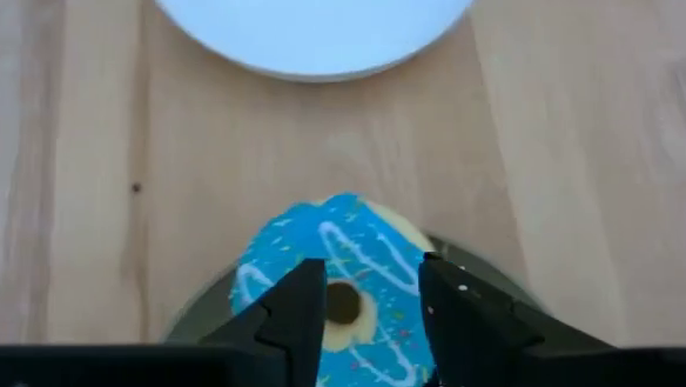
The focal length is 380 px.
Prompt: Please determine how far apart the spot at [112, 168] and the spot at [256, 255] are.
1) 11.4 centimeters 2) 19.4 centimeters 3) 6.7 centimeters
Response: 1)

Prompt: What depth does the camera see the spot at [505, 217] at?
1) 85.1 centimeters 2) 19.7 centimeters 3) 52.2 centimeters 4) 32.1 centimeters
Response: 2)

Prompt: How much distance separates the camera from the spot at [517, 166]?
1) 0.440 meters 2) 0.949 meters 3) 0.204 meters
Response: 3)

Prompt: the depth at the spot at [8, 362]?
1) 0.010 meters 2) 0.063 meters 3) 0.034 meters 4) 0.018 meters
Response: 3)

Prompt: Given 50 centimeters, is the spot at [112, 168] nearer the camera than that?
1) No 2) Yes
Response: 2)

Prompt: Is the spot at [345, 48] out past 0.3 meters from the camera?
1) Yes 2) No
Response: 2)

